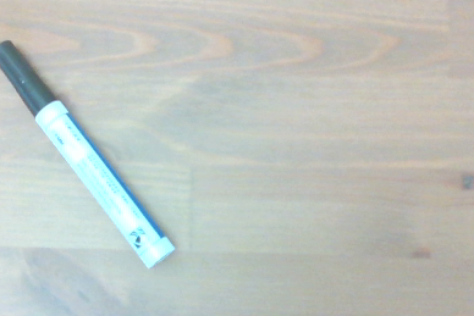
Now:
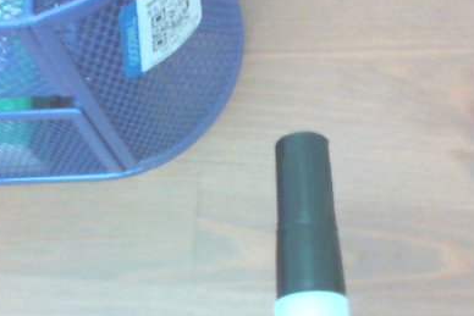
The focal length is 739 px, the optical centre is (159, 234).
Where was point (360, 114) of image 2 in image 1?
out of view
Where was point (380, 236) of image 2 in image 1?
[94, 28]
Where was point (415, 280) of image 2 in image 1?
[116, 58]
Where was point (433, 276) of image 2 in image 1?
[127, 55]
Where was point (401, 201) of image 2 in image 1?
[108, 3]
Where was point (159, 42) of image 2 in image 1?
out of view
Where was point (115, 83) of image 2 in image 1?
out of view
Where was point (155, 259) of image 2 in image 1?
out of view
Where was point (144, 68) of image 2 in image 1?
out of view
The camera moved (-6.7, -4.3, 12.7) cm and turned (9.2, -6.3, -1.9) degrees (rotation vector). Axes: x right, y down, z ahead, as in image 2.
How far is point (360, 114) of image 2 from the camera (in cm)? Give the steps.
Same point in image 1: out of view, so can't triangulate
Estimated depth ≈ 27.4 cm
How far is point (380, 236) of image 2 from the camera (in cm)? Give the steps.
Same point in image 1: (94, 28)
Lens distortion: small
With the camera's turn undone = (94, 28) rotated by (-9.2, 6.3, 1.9) degrees = (181, 151)
Disparity in x = 181 − 380 = -199 px
Pixels from centre = 181 − 159 = 22 px
Depth = (focal length × move right − pixels from centre × move ahead) / disparity = (739 × (-6.7) − 22 × 12.7) / (-199) = (-4951.3 − 279.4) / (-199) = -5230.7 / (-199) = 26.3 cm
